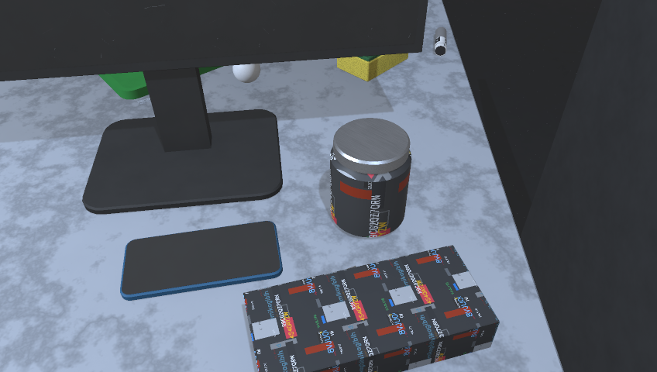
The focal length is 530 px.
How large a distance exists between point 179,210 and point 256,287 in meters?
0.14

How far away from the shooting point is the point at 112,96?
74.6 centimetres

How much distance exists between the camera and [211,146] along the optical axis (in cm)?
64.1

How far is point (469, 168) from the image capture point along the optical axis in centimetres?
62.2

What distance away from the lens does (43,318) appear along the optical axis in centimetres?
47.3

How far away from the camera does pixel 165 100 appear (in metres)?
0.59

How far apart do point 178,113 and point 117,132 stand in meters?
0.12

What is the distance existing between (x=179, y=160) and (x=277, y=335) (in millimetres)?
291

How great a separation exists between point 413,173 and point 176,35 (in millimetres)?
299

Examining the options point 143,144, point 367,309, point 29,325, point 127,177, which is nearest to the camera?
point 367,309

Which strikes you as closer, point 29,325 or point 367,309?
point 367,309

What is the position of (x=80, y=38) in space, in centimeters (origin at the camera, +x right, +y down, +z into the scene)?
(-24.4, -14.5, 51.9)

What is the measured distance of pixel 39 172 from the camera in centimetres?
62.4

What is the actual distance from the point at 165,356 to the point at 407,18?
1.313ft

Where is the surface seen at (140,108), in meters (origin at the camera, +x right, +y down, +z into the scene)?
(-0.258, -0.107, 0.724)

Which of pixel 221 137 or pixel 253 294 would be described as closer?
pixel 253 294

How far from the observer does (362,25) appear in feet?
1.80

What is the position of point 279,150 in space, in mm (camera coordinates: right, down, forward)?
(-59, -43, 636)

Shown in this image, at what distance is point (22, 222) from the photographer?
1.844ft

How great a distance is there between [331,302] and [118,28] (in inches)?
13.23

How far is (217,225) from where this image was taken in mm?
556

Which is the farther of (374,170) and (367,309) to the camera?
(374,170)

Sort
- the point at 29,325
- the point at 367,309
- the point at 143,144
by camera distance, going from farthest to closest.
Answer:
the point at 143,144
the point at 29,325
the point at 367,309
